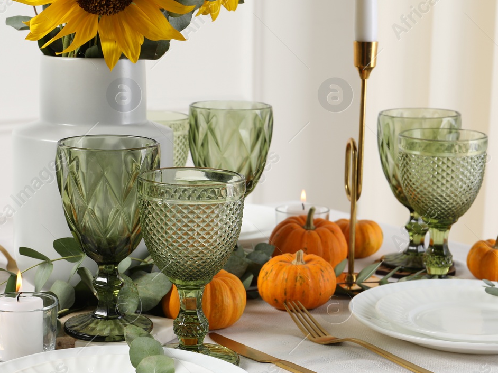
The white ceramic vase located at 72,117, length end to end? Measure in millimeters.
Roughly 235 mm.
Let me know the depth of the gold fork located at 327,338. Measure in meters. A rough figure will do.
It's 1.19 m away.
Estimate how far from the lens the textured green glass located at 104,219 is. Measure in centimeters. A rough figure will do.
Around 117 cm.
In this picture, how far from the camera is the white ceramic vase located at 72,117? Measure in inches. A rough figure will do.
It's 52 in away.
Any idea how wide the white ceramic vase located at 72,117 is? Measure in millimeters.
About 151 mm across.
